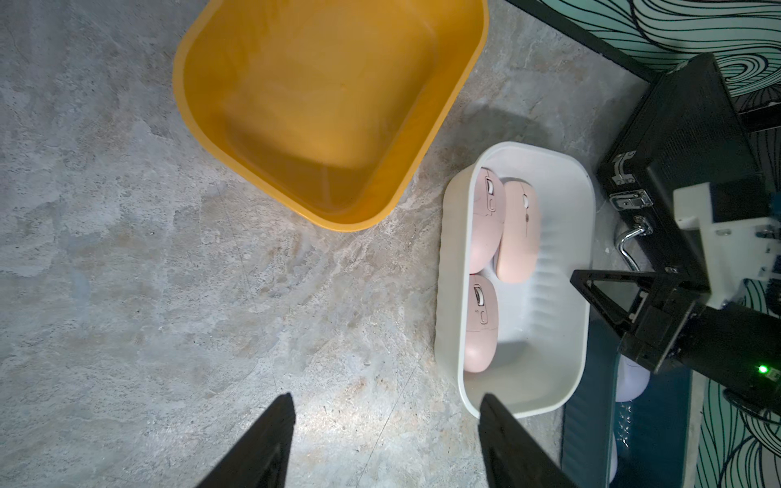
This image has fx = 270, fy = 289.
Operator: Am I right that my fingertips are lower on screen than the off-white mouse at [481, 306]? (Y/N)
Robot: Y.
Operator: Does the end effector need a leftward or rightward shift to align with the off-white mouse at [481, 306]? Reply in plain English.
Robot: Looks like right.
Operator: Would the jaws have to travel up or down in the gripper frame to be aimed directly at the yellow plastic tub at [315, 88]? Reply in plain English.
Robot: It's up.
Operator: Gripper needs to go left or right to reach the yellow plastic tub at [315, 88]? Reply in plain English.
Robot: Going by the photo, left.
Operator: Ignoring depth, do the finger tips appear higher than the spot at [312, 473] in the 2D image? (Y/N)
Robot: Y.
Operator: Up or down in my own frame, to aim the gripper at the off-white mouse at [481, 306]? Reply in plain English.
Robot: The gripper should go down.
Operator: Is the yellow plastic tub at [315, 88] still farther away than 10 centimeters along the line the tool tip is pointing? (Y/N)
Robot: Y.
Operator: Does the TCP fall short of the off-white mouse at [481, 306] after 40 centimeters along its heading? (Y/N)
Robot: N.
